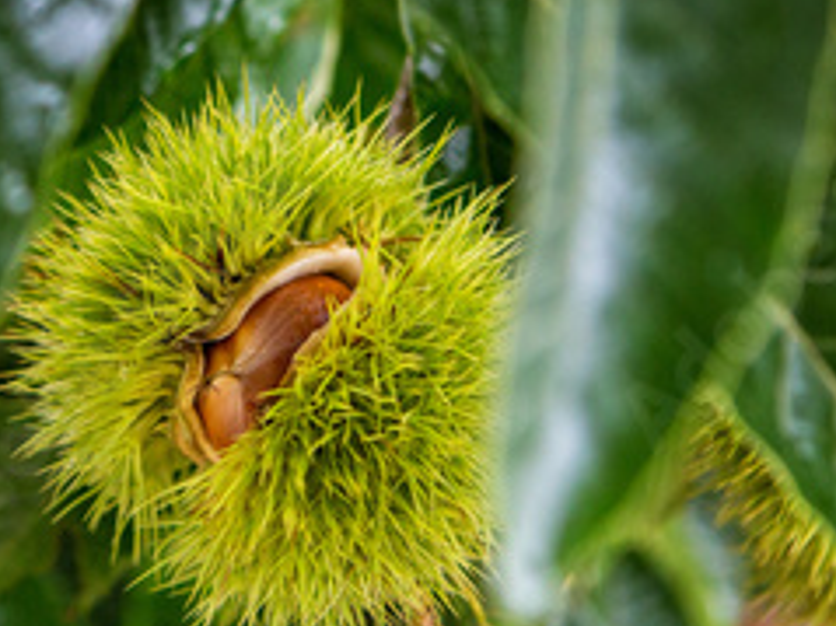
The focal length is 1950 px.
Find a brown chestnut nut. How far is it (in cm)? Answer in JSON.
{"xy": [260, 354], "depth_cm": 27.4}
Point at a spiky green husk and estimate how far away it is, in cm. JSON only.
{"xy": [344, 407], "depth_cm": 26.6}
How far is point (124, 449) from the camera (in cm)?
28.2
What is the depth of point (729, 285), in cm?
17.2
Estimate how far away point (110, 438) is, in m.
0.280
